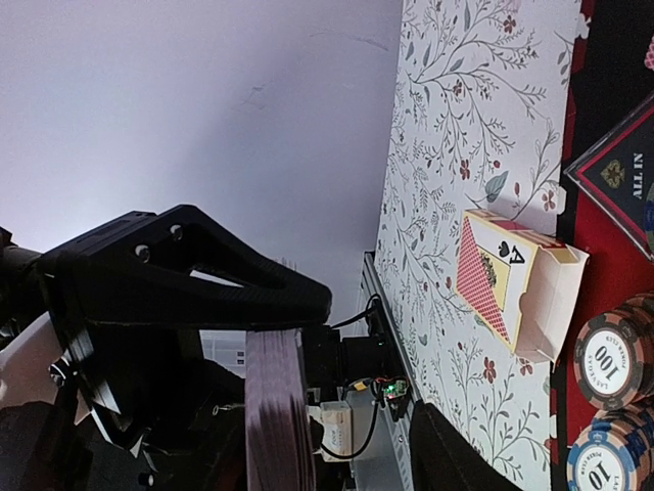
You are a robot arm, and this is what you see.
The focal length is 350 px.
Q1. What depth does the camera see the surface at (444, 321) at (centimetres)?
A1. 31.7 cm

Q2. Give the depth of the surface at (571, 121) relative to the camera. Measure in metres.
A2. 0.145 m

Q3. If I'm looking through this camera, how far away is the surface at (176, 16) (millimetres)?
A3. 413 mm

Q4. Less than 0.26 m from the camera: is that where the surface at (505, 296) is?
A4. Yes

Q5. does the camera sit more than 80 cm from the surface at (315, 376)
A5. No

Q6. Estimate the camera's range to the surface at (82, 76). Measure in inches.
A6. 16.9 in

